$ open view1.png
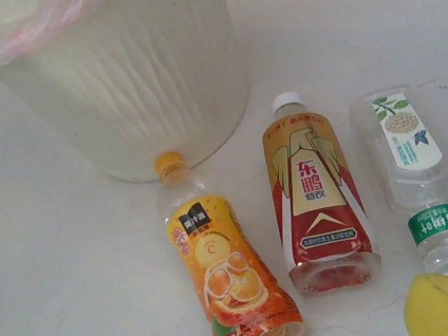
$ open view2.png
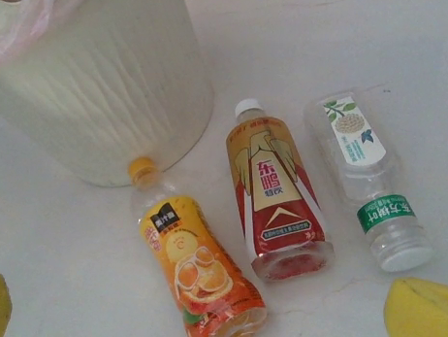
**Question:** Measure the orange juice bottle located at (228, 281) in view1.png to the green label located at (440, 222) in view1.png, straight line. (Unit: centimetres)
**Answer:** Straight line: 15.3 cm.

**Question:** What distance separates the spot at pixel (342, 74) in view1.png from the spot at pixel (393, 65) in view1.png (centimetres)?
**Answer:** Straight line: 5.1 cm.

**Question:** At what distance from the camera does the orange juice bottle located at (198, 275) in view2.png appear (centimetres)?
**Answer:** Its depth is about 29.9 cm.

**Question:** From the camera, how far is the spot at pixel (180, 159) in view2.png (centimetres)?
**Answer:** Roughly 44.3 cm.

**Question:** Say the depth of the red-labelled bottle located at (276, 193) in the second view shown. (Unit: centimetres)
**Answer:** 31.5 cm, roughly.

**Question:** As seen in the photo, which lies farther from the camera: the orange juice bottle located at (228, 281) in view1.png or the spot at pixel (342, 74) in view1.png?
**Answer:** The farther one is the spot at pixel (342, 74) in view1.png.

